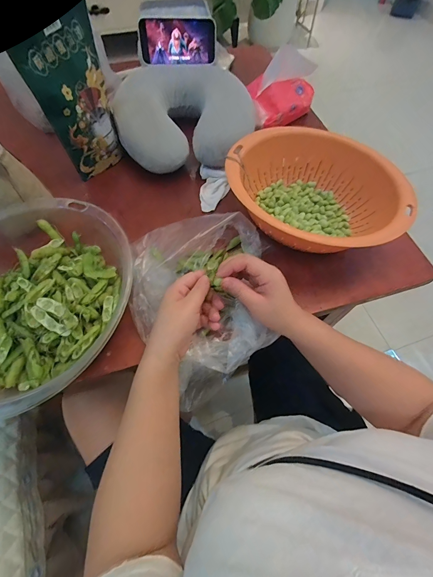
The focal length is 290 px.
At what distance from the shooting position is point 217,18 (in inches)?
70.70

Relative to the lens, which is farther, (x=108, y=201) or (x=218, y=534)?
(x=108, y=201)

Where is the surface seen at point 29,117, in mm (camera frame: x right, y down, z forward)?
(-372, -340, 564)

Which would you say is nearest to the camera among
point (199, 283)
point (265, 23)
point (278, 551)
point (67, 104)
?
point (278, 551)

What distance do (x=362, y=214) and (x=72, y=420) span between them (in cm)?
59.4

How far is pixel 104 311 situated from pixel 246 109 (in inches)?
17.92

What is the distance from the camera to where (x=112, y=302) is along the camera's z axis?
1.162 feet

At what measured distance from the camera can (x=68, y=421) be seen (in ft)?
1.576

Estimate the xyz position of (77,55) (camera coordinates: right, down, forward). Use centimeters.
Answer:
(-20.7, -34.7, 42.0)

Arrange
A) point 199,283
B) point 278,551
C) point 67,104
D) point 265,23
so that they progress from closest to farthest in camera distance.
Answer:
point 278,551
point 199,283
point 67,104
point 265,23

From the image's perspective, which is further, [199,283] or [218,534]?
[199,283]

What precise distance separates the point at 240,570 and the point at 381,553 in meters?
0.085

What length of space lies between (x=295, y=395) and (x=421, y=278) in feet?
1.201

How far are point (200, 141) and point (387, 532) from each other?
52.8cm

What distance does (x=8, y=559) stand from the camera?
493 mm

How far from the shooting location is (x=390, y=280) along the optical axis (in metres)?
0.461

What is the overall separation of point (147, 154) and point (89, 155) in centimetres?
10.2

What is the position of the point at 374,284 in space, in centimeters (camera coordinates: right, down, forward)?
(25.3, -0.7, 45.9)

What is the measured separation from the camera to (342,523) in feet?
0.617

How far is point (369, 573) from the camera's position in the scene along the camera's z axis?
0.159 m

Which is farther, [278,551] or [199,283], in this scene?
[199,283]

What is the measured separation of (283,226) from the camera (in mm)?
384

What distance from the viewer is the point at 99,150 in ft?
1.647
